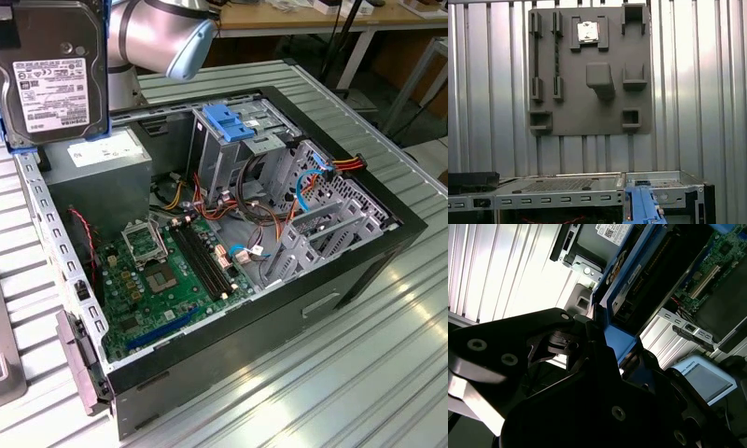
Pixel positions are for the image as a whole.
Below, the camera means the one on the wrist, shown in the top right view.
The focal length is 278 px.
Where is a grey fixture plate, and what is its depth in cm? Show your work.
Location: (575, 103)
Edge pixels: (589, 7), (590, 135)
Span in pixels = sqrt((590 - 589)**2 + (135 - 7)**2) = 128 px
True span ~ 21.7 cm
Distance = focal length * true span / span in pixels = 278 * 21.7 / 128 = 47.1 cm
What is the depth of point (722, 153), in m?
0.479
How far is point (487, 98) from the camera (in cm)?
47.9
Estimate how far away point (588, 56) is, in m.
0.468
